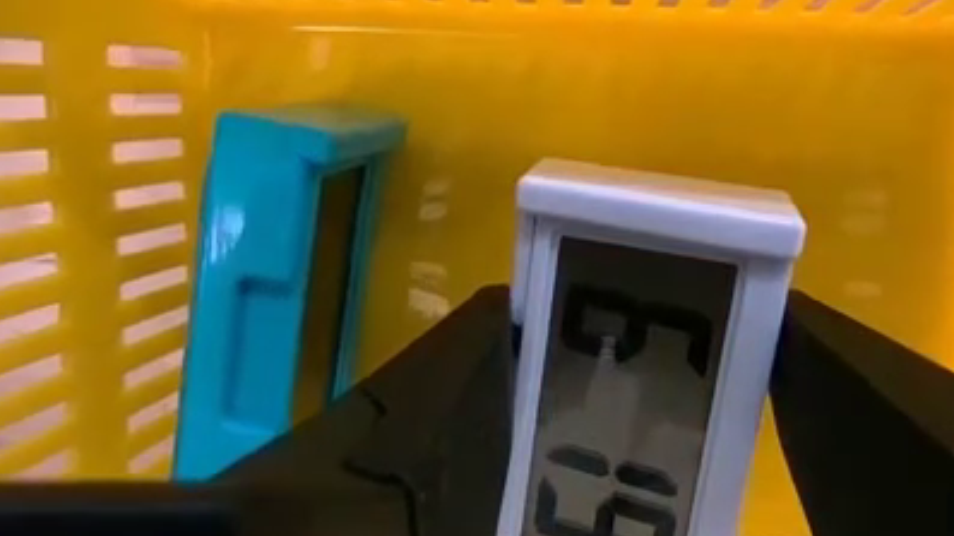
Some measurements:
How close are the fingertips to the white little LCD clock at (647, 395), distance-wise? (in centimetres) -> Roughly 1.3 centimetres
